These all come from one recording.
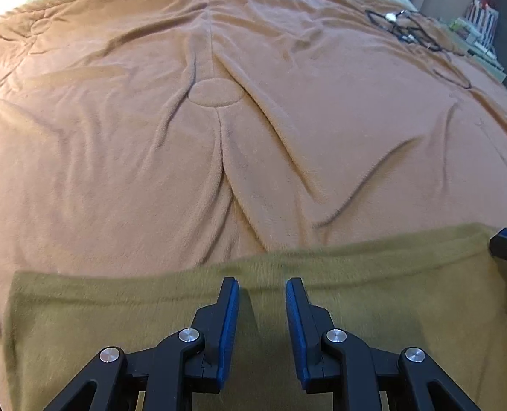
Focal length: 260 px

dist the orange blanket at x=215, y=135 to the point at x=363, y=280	14.5 centimeters
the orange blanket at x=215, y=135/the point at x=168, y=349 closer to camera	the point at x=168, y=349
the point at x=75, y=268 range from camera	13.0 centimeters
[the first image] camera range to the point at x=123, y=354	6.1 centimeters
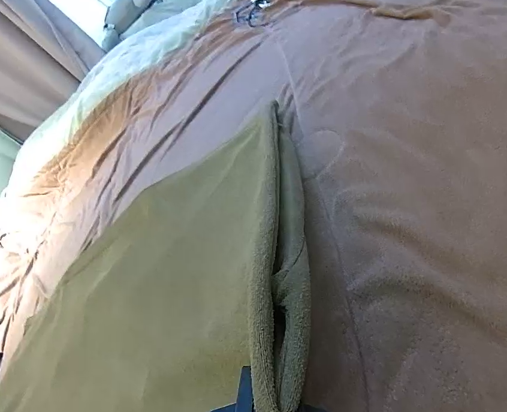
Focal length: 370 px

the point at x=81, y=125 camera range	110.2 centimeters
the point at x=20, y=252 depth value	100.7 centimeters
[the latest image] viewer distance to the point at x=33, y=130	156.3 centimeters
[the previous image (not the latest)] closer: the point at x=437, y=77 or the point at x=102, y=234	the point at x=102, y=234
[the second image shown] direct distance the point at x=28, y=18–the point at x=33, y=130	54.0 centimeters
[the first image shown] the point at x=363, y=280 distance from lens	13.5 centimeters
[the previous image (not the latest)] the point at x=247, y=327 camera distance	11.7 centimeters
